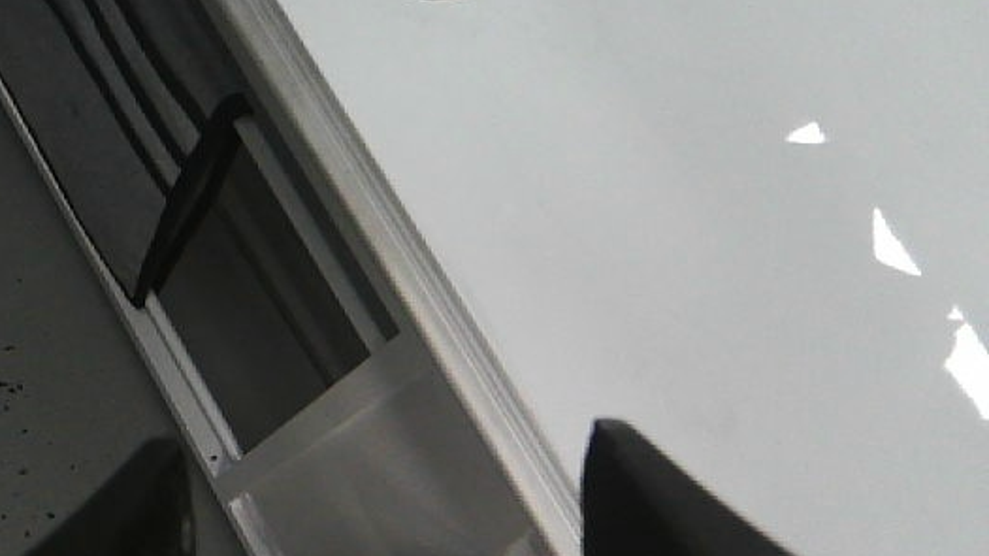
Projected onto the approach axis, the distance from the fingertips to the whiteboard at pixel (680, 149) comes to 0.174 m.
The horizontal offset in the image from the tool tip to the whiteboard is 0.089 m right.
